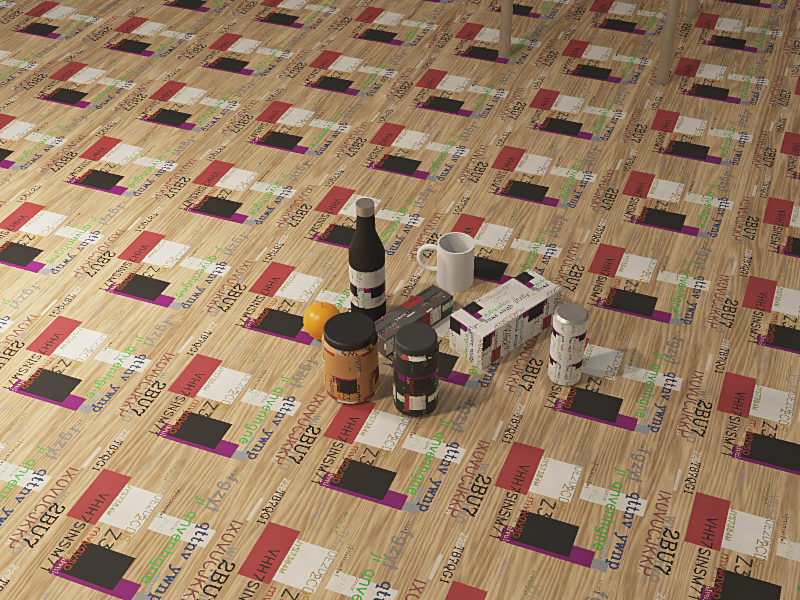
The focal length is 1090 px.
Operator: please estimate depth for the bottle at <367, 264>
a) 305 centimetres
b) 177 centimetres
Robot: b
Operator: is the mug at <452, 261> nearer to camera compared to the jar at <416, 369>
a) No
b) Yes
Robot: a
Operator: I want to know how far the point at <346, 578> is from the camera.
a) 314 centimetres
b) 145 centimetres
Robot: b
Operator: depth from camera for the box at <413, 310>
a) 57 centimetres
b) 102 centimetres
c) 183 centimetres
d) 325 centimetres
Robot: c
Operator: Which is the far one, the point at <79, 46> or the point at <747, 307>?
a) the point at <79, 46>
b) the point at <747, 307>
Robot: a
